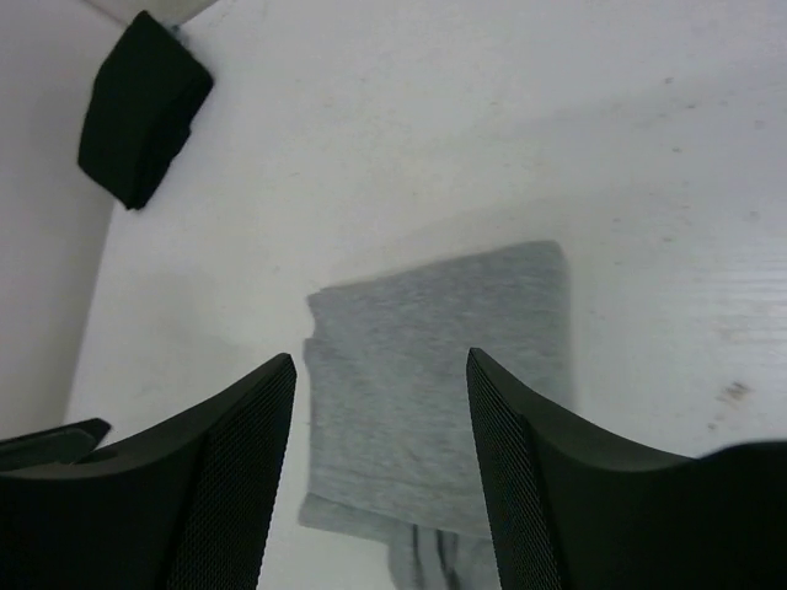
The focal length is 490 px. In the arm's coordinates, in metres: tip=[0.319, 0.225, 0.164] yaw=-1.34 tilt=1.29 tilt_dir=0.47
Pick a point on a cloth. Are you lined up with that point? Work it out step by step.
Cloth: pixel (395, 464)
Where the gripper would land if lowered vertically: (554, 401)
Gap right in the picture ≈ -0.106 m
Gap up in the picture ≈ -0.030 m
Picture right, in the arm's axes = (cos(yaw), sin(yaw)) = (cos(-1.34), sin(-1.34)) = (0.229, -0.973)
Picture up, in the arm's axes = (-sin(yaw), cos(yaw)) = (0.973, 0.229)
Move = gap right × picture right + gap up × picture up = -0.106 × (0.229, -0.973) + (-0.030) × (0.973, 0.229) = (-0.053, 0.096) m
Goal = tip + move = (0.319, 0.225) + (-0.053, 0.096) = (0.266, 0.321) m
Distance to move = √((-0.053)² + 0.096²) = 0.110 m
Lined up (within 0.02 m)? 0.110 ≥ 0.02, so no
